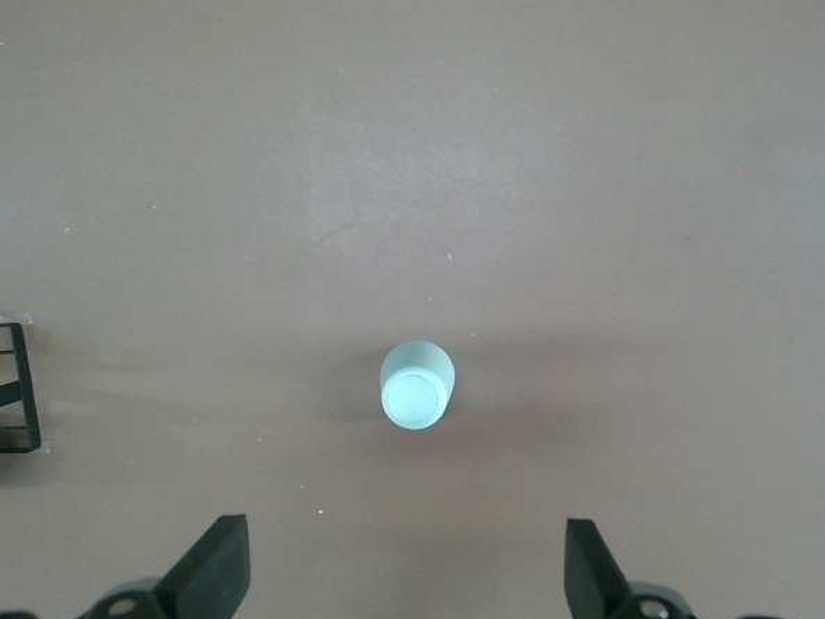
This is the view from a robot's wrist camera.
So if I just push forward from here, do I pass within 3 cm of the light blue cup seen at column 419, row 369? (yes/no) yes
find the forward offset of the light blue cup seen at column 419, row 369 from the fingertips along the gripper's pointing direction 29.7 cm
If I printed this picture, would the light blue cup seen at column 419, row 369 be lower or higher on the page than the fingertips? higher
